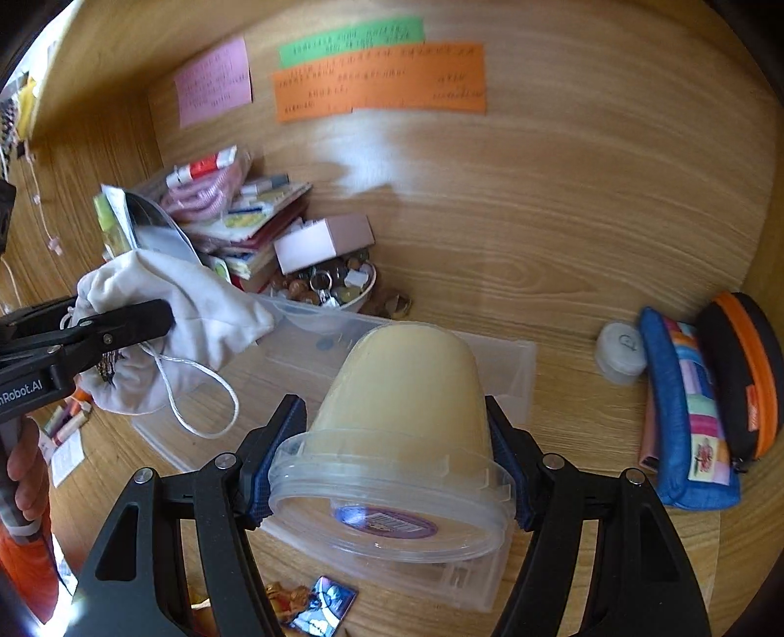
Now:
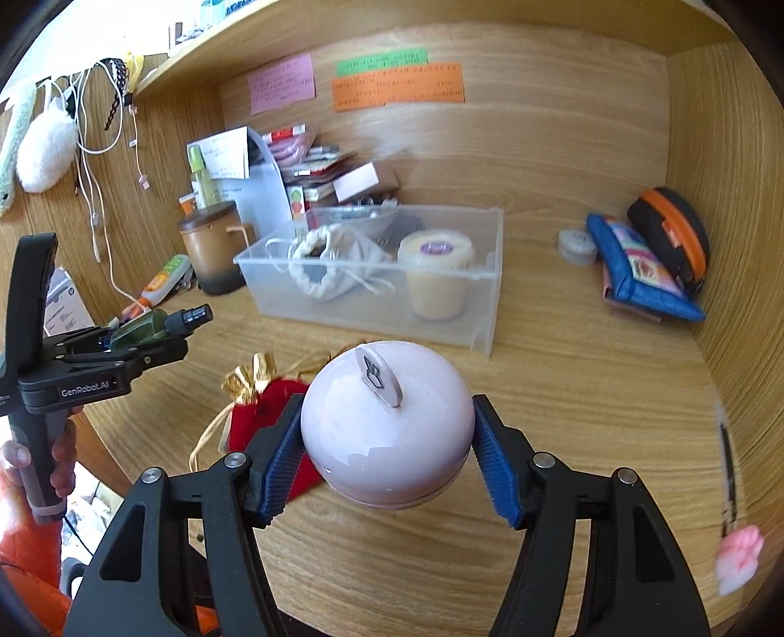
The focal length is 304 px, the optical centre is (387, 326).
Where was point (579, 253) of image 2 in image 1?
[623, 373]
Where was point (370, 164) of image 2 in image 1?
[325, 226]
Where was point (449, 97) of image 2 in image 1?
[459, 102]
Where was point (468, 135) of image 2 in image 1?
[487, 170]
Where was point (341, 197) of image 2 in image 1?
[286, 269]
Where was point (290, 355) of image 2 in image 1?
hidden
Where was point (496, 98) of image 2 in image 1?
[540, 112]
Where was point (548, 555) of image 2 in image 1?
on the gripper
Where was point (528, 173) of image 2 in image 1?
[573, 240]
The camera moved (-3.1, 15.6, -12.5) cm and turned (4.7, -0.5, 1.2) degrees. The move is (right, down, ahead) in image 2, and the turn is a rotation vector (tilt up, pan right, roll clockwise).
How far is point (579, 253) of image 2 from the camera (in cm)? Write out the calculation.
Match in image 1: (623, 373)
Lens distortion: too large to triangulate
Depth: about 34.3 cm
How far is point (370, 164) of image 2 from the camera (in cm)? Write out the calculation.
Match in image 1: (325, 226)
Lens distortion: too large to triangulate
Depth: about 37.4 cm
